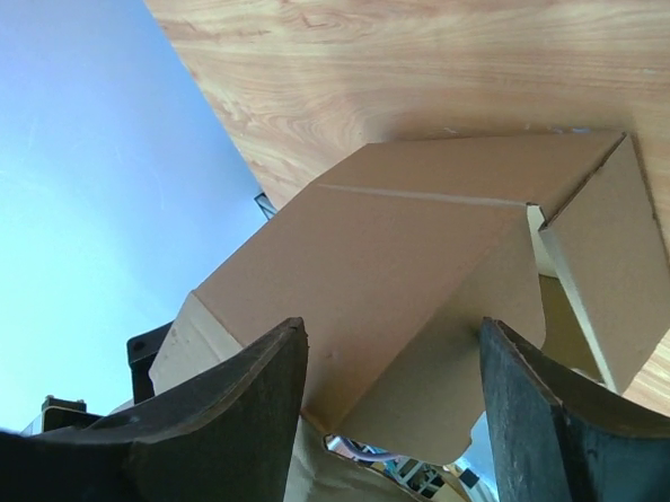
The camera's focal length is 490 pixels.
(1) How far forward of the tool tip is the box seen at (412, 247), along the tool axis? Measure in centimetres. Reply in plain English.
Solution: The forward offset of the box seen at (412, 247) from the gripper's fingertips along the tool axis is 3.4 centimetres.
